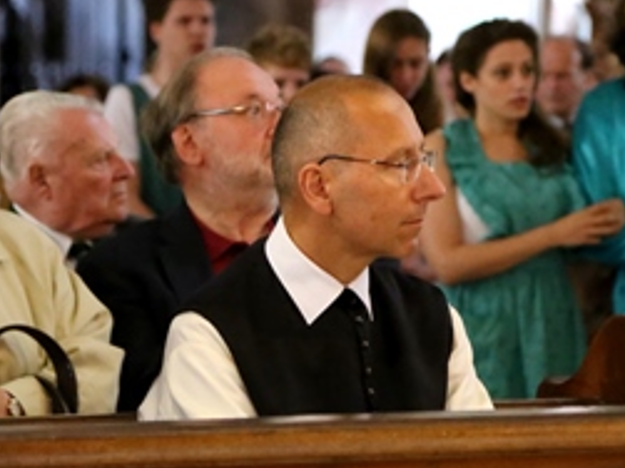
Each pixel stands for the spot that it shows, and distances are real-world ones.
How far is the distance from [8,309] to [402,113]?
140cm

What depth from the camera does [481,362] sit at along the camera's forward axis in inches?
368

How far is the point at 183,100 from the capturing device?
297 inches

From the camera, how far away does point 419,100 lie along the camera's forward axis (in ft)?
34.8

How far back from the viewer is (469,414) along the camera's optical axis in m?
4.75

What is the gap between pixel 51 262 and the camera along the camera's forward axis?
7.08 m

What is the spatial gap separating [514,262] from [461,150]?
426 mm

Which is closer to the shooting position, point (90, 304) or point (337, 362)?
point (337, 362)

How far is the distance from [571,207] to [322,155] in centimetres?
404

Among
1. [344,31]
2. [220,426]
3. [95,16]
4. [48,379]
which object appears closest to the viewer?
[220,426]

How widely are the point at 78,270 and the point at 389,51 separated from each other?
339 centimetres

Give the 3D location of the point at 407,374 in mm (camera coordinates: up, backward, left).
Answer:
(-212, -5679, -143)

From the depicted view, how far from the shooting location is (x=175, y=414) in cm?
549

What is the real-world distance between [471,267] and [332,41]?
51.8ft

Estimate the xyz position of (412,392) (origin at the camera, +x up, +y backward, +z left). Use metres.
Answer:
(-0.24, -5.67, -0.15)

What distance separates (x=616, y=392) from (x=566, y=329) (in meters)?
3.85

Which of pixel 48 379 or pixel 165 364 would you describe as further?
pixel 48 379

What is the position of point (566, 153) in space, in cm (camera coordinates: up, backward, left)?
(21, -986, -67)

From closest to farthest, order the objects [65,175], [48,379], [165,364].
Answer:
[165,364]
[48,379]
[65,175]

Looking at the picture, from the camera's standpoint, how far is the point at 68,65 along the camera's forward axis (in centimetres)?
3223

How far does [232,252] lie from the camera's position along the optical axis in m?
7.35

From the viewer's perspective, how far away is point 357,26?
25.1m
